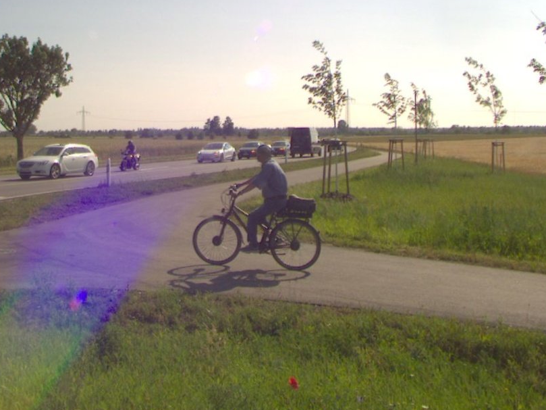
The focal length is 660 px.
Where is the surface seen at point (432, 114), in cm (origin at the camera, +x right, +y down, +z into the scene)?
(1313, -741, 5834)

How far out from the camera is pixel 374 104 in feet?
113

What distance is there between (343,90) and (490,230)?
938 cm

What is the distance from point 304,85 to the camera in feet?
71.8

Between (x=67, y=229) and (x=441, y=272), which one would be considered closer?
(x=441, y=272)

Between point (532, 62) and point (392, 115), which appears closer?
point (532, 62)

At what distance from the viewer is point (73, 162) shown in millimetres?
29383

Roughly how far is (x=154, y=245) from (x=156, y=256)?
104 cm

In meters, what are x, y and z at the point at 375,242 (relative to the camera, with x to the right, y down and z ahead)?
(1.80, 0.63, 12.63)

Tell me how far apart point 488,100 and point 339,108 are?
18.4 m

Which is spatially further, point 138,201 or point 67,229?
point 138,201

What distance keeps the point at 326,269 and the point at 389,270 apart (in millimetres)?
878

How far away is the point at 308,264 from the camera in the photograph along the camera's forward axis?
10.1m

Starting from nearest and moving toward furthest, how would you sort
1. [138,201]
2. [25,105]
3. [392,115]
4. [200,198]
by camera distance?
[138,201] → [200,198] → [392,115] → [25,105]

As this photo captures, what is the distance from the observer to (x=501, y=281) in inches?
380

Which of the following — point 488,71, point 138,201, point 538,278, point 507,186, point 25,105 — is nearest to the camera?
point 538,278

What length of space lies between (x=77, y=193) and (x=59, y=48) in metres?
31.5

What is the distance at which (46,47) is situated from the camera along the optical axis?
45.6 meters

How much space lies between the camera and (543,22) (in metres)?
23.5

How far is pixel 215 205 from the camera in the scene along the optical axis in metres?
19.0

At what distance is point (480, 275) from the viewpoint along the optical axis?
1005 centimetres

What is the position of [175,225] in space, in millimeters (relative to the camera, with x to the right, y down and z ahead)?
(-2124, 425, 14148)

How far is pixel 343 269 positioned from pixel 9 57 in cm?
4062
